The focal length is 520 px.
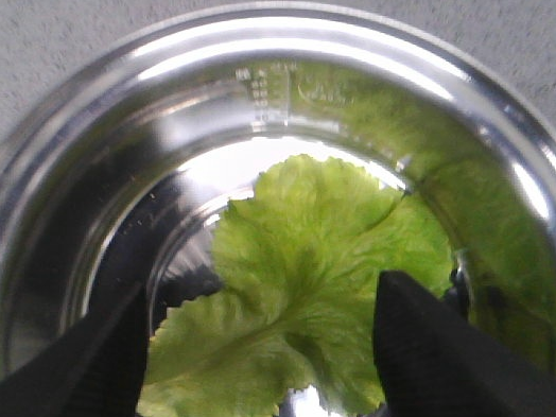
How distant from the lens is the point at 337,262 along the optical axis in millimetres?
244

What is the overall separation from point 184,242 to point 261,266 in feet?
0.184

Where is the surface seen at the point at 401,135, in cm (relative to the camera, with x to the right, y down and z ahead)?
(5.8, -3.5, 24.9)

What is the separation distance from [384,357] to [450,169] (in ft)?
0.475

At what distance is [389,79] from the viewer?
23.1cm

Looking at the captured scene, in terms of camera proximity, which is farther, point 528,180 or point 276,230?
point 276,230

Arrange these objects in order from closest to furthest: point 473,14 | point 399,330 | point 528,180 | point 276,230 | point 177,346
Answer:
point 399,330
point 528,180
point 177,346
point 276,230
point 473,14

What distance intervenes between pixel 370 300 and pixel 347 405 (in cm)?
4.4

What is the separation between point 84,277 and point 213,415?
8.9 centimetres

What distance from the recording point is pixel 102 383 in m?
0.088

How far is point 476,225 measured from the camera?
0.792ft

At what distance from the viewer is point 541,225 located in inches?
8.20

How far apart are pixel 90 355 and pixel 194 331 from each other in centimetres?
15.0

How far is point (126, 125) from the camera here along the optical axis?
0.785 ft

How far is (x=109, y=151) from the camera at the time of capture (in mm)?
239

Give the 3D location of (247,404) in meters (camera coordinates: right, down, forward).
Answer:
(-0.013, 0.081, 0.225)

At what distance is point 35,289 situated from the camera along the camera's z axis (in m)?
0.220

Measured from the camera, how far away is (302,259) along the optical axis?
246mm

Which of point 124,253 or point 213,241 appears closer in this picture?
point 213,241

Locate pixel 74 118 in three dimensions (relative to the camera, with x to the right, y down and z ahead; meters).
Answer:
(-0.086, -0.038, 0.219)

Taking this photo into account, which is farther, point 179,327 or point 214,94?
point 214,94

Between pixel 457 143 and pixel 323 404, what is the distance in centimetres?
12.4

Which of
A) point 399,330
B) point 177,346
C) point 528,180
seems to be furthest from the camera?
point 177,346
